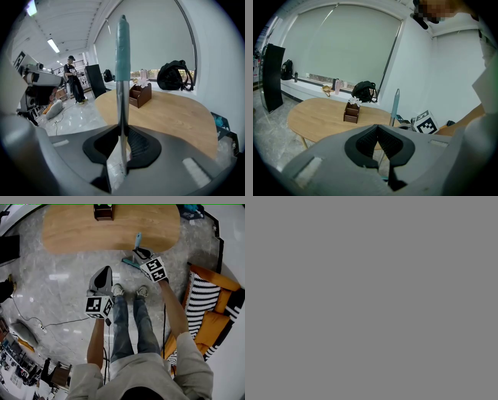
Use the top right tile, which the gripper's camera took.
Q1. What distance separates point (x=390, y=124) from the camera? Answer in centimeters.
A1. 22.4 cm.

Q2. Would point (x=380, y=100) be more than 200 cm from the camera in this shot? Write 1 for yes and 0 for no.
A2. 0

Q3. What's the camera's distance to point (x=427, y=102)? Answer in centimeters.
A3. 112.3 cm.

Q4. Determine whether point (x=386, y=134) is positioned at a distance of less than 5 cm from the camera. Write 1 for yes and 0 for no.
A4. 0

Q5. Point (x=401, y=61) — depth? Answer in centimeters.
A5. 88.0 cm.

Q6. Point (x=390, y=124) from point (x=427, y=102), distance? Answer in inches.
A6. 58.2 in.

